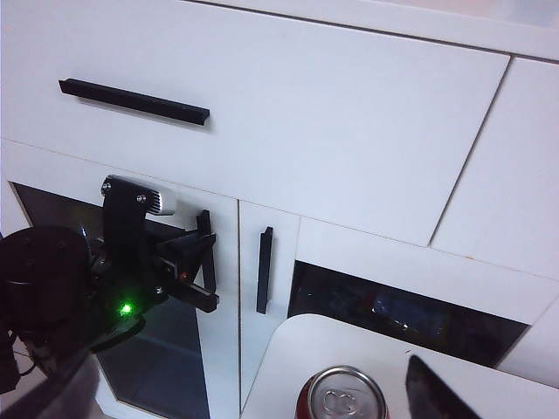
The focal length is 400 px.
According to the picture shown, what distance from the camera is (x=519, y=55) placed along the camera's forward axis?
0.864 feet

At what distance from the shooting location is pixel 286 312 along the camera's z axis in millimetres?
519

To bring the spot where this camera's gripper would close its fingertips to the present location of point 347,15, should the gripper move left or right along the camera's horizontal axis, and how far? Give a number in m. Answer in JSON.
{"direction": "right", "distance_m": 0.053}

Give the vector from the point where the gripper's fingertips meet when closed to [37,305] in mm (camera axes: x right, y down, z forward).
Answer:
(-162, 30, 181)

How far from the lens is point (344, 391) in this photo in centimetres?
27.6

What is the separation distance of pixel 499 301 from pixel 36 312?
15.91 inches

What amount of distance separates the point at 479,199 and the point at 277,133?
0.181 meters

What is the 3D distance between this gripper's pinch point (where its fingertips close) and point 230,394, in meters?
0.719

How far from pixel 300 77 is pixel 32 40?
0.857 ft

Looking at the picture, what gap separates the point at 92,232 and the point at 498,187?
1.641ft

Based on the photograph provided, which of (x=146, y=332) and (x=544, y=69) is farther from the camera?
(x=146, y=332)

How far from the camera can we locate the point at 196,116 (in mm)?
355

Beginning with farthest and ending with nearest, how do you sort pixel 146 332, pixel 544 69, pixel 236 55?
pixel 146 332, pixel 236 55, pixel 544 69

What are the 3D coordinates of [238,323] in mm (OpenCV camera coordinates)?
(-67, 166, 573)

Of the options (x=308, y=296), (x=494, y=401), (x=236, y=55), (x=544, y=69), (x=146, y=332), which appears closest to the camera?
(x=544, y=69)

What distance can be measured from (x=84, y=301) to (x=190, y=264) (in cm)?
11.0

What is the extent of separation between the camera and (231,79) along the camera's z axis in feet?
1.098

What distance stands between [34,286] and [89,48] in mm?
216

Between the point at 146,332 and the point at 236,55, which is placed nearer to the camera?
the point at 236,55

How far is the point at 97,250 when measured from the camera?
1.221 ft

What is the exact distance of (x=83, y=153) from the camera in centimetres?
44.6

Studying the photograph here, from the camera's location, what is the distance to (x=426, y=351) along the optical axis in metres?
0.424

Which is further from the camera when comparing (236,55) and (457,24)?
(236,55)

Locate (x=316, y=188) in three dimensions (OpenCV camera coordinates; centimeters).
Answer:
(3.1, -1.8, 37.8)

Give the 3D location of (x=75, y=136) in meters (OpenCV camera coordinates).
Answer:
(-0.227, -0.078, 0.434)

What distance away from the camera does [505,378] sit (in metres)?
0.409

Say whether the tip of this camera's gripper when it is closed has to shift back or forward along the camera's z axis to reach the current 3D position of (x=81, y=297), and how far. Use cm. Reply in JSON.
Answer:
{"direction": "forward", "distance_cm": 21.1}
